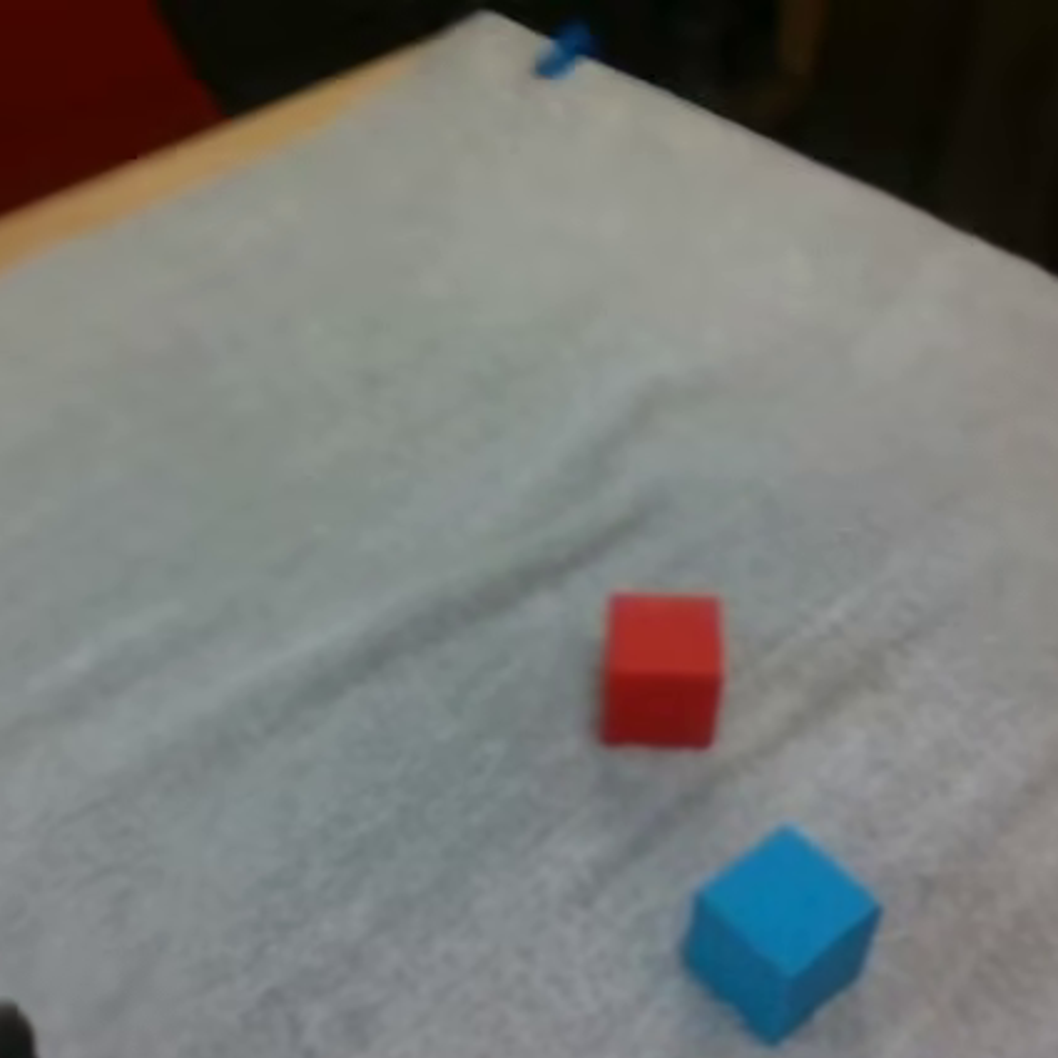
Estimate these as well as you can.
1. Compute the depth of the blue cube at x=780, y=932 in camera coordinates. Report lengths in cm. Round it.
46
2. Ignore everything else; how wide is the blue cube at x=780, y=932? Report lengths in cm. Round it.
6
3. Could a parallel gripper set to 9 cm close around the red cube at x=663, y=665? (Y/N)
Y
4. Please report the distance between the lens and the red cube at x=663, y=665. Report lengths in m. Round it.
0.54
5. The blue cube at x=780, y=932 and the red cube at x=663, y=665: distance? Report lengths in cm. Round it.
11
